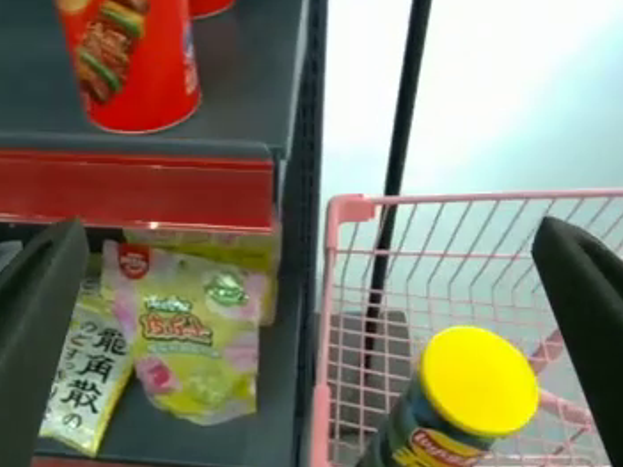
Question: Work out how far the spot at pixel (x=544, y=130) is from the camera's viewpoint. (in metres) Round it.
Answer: The depth is 2.12 m.

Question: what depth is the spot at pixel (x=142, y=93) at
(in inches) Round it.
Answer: It's roughly 11 in from the lens.

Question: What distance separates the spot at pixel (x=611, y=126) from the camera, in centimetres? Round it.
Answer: About 215 cm.

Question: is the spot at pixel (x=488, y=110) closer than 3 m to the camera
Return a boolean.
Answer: true

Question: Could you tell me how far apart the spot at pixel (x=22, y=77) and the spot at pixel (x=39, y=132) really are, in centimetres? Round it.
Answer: ~7 cm

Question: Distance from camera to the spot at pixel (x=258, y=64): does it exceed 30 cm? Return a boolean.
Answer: true

